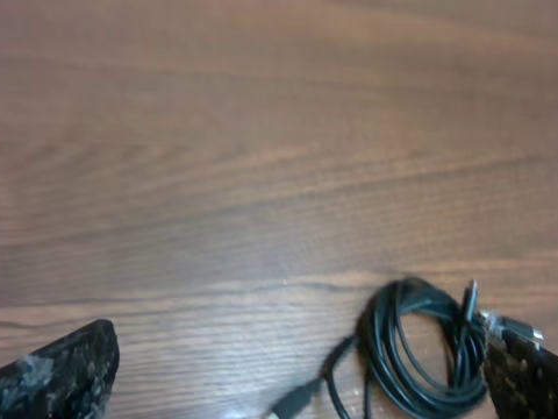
Operator: How far away does pixel (417, 62) sit from the point where this was shot?
Robot: The depth of pixel (417, 62) is 18 inches.
Operator: Depth reading at pixel (364, 203)?
Robot: In this image, the depth of pixel (364, 203) is roughly 13 inches.
Operator: Depth-wise, which is further back, pixel (79, 383) or pixel (91, 69)?
Robot: Of pixel (79, 383) and pixel (91, 69), the camera is farther from pixel (91, 69).
